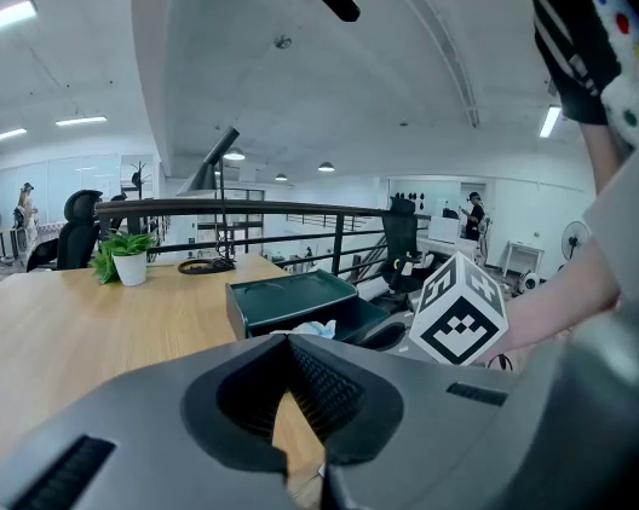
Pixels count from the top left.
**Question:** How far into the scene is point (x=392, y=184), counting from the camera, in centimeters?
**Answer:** About 664.3 centimeters from the camera.

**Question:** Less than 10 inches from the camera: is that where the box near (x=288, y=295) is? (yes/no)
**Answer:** no

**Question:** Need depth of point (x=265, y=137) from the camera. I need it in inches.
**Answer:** The depth is 190.6 inches.

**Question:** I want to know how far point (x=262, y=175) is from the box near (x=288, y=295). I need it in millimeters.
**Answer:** About 7601 millimeters apart.

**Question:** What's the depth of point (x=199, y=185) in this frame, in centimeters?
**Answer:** Point (x=199, y=185) sits about 51.6 centimeters away.

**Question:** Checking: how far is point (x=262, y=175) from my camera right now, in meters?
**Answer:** Point (x=262, y=175) sits about 6.809 meters away.

